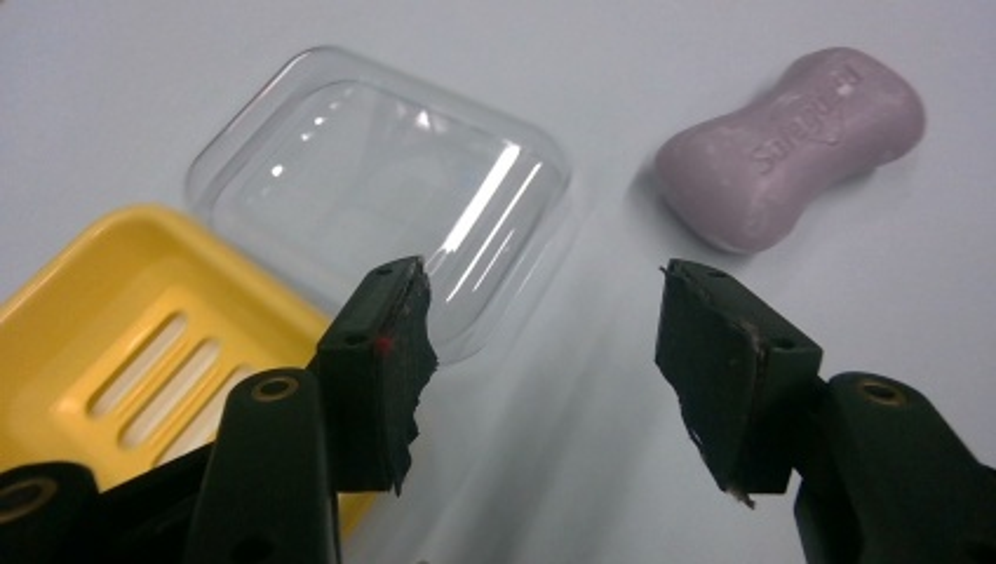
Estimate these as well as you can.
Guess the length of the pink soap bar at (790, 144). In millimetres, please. 87 millimetres.
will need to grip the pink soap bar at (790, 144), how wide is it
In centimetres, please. 3.9 centimetres.
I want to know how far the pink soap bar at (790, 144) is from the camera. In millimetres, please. 160 millimetres.
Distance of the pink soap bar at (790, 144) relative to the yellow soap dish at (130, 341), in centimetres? 22.8 centimetres.
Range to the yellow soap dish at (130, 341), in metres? 0.173 metres.
